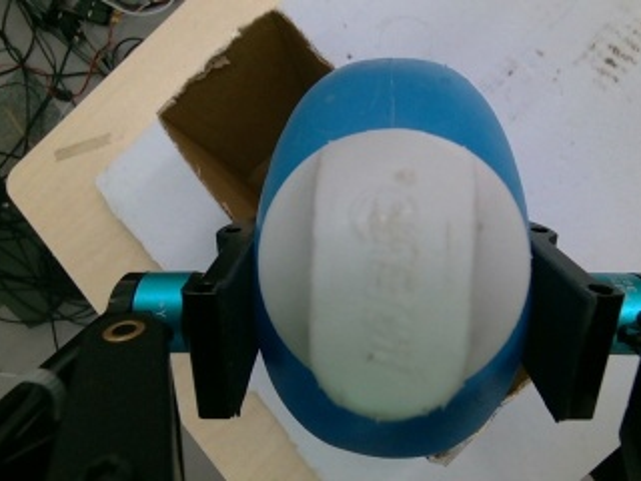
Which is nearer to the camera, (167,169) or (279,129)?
(279,129)

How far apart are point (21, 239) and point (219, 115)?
3.724ft

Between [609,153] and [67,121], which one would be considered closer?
[609,153]

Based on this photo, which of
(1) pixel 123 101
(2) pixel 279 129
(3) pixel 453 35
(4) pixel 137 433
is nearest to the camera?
(4) pixel 137 433

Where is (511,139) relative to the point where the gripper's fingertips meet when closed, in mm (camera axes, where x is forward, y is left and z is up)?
(270, -157, 99)

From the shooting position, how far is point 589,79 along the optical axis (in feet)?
1.227

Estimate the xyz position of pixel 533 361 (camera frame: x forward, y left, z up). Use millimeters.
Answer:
(91, -46, -26)

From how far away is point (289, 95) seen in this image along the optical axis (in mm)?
328

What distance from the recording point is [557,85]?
0.379m

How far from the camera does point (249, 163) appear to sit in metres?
0.377

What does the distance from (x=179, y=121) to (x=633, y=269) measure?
0.378 m

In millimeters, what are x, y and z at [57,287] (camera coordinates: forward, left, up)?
(1167, 687, -123)

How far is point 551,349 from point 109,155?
0.484 m

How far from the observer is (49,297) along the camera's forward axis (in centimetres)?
117.0

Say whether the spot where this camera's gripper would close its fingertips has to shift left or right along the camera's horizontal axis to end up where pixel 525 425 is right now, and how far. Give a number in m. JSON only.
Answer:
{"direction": "right", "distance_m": 0.160}

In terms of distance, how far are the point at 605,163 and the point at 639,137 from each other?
0.037 m

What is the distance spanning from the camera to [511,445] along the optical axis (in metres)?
0.361

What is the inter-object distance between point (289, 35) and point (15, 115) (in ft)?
4.410

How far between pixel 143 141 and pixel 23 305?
3.232ft

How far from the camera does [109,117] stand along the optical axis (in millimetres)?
475

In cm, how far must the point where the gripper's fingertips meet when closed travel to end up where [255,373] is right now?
32.6

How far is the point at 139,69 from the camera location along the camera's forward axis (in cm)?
47.6

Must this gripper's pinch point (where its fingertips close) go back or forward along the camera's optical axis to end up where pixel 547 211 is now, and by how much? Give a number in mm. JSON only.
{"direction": "forward", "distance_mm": 259}

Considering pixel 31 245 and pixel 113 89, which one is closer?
pixel 113 89

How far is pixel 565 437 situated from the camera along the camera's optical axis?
354 mm

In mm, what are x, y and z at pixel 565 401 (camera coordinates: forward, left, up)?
(79, -46, -30)

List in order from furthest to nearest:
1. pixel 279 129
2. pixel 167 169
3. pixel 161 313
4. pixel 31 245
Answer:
pixel 31 245
pixel 167 169
pixel 279 129
pixel 161 313
